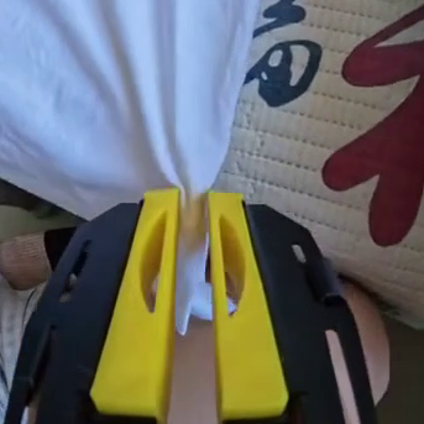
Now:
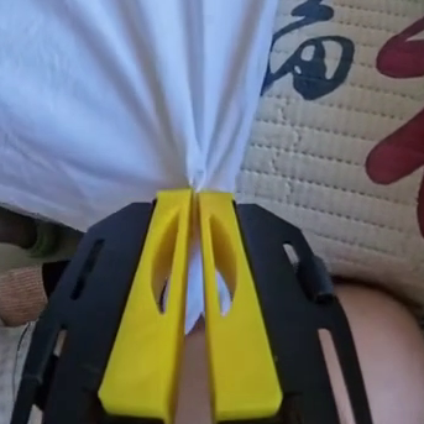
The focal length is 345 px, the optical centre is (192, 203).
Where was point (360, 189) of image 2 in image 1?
[316, 193]
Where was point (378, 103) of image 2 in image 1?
[339, 112]
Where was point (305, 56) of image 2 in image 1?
[273, 61]
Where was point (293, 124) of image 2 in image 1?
[257, 129]
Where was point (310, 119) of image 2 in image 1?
[273, 125]
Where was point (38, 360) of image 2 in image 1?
[30, 361]
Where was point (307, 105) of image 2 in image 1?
[270, 112]
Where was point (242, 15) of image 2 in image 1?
[215, 16]
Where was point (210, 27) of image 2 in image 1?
[183, 30]
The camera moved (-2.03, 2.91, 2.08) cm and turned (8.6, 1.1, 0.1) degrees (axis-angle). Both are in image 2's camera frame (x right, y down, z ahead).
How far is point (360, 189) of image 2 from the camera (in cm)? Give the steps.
Match in image 1: (316, 193)
Lens distortion: too large to triangulate
Depth by eye: about 16.4 cm
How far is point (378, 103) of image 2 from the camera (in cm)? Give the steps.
Match in image 1: (339, 112)
Lens distortion: too large to triangulate
Depth by eye: about 16.2 cm
